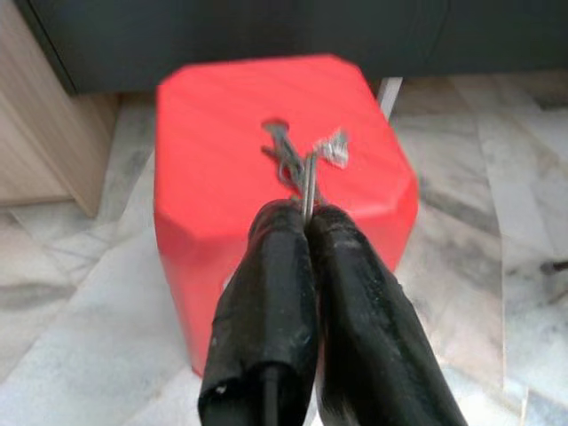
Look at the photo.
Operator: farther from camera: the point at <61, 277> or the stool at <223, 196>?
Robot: the point at <61, 277>
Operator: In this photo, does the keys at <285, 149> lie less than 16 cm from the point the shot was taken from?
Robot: no
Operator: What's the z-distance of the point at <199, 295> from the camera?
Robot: approximately 38.5 cm
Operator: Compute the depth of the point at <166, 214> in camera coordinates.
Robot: approximately 31.3 cm
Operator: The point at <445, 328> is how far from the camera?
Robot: approximately 72.7 cm
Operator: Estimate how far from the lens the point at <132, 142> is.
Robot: approximately 99.4 cm
